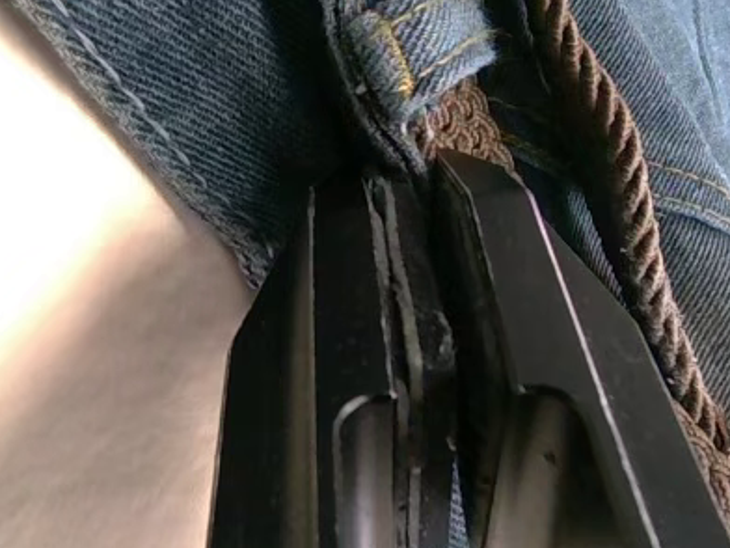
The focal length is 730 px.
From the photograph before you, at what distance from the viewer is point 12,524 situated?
0.242 ft

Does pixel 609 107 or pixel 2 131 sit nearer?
pixel 2 131

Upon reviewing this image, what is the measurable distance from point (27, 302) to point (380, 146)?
0.04 m

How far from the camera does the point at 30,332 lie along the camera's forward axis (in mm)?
76

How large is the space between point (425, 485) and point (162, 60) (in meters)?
0.05

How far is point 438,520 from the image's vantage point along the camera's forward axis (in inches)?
2.86

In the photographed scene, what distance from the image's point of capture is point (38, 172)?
0.253ft

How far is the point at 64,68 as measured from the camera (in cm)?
8.0

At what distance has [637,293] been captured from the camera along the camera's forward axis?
0.10 m

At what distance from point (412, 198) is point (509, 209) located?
0.01 meters

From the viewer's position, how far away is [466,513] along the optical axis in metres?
0.07

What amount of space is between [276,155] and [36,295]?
0.03 m

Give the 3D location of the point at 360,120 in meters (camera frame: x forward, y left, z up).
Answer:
(0.086, 0.001, 0.018)

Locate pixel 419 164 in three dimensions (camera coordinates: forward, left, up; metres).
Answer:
(0.086, -0.006, 0.013)

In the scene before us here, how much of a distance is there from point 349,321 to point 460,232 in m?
0.02

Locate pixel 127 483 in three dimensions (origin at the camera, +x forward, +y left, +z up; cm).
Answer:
(8.2, 2.6, -2.3)

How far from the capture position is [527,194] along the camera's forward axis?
7.9 centimetres

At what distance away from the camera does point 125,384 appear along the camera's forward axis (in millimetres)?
82

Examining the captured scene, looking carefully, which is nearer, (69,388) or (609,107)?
(69,388)
